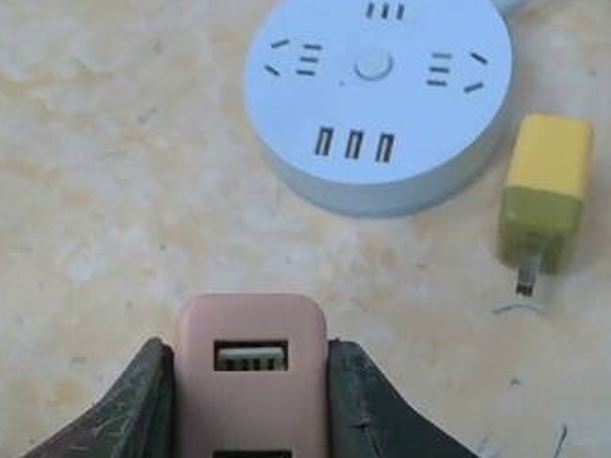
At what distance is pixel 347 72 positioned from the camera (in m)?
0.322

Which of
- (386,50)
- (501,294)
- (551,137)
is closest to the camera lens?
(551,137)

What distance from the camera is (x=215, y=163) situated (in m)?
0.351

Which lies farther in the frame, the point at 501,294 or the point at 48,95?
the point at 48,95

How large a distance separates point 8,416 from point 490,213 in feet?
0.691

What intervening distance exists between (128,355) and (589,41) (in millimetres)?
233

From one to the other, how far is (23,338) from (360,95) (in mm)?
173

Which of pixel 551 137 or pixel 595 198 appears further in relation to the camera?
pixel 595 198

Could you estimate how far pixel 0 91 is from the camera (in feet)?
1.287

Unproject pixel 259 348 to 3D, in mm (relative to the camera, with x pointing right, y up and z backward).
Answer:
(-8, -20, -133)

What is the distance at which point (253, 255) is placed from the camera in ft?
1.080

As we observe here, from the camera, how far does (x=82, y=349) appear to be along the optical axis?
0.327 metres

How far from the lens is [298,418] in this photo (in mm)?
127

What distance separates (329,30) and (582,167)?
4.69 inches

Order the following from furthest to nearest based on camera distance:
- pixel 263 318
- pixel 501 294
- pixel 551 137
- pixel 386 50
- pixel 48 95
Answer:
pixel 48 95
pixel 386 50
pixel 501 294
pixel 551 137
pixel 263 318

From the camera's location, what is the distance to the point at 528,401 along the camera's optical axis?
0.936 feet

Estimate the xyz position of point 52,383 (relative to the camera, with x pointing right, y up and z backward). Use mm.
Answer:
(-104, -63, -323)

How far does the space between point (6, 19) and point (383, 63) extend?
0.212m

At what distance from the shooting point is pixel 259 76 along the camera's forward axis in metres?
0.330

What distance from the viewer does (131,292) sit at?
13.10 inches

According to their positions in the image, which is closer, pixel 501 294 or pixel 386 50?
pixel 501 294

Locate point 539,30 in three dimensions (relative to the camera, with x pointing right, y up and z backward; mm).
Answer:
(101, 85, -347)

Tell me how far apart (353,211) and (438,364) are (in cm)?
6.9
